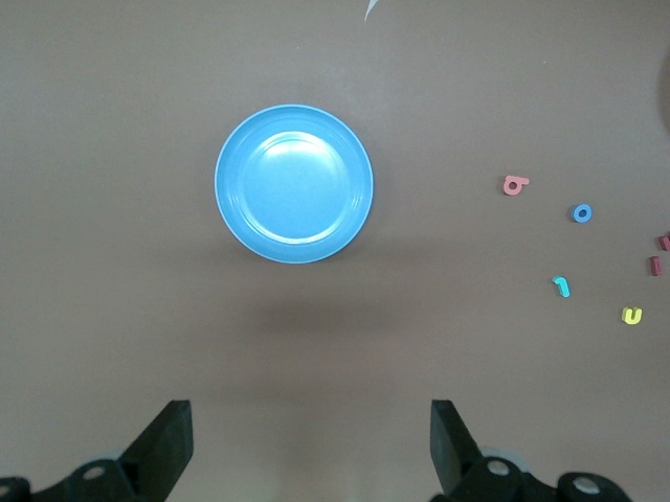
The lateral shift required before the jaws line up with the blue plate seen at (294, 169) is 0.046 metres left.
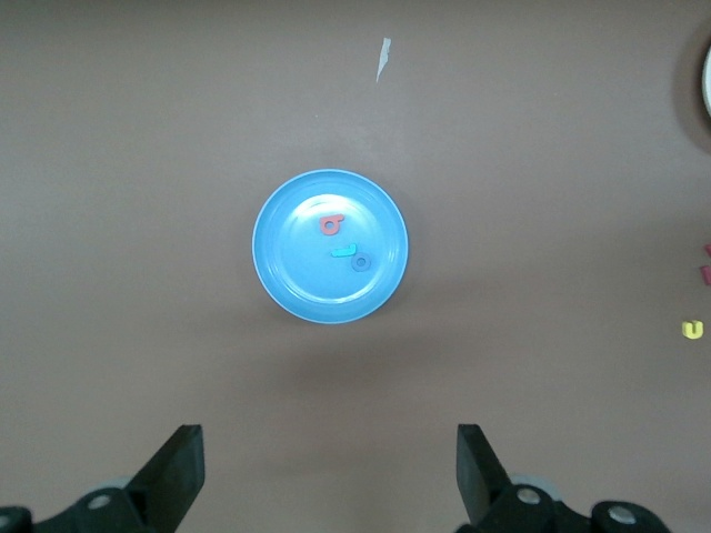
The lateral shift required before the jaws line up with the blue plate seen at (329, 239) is 0.029 metres left.
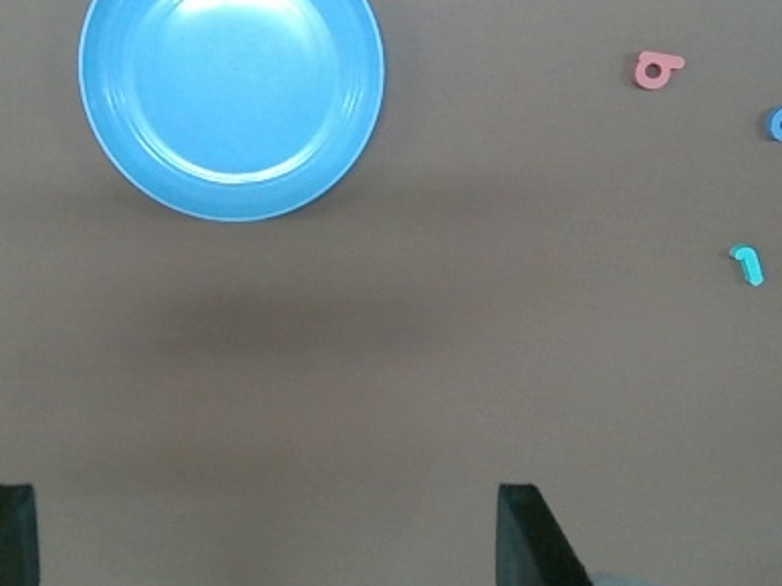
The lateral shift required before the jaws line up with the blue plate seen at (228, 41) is 0.050 metres left.
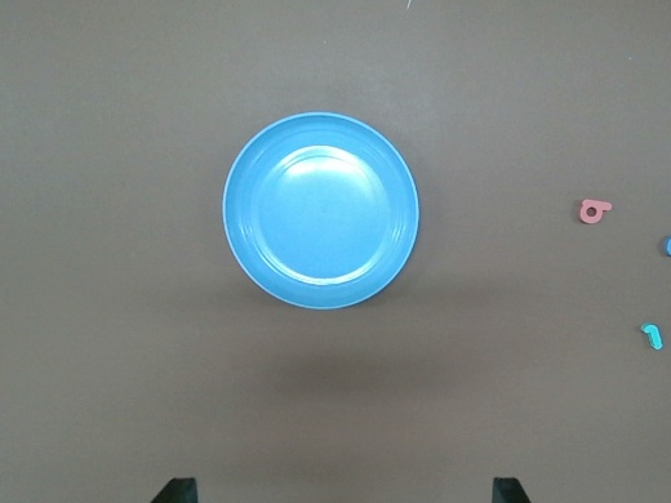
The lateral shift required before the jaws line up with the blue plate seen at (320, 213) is 0.050 metres left.
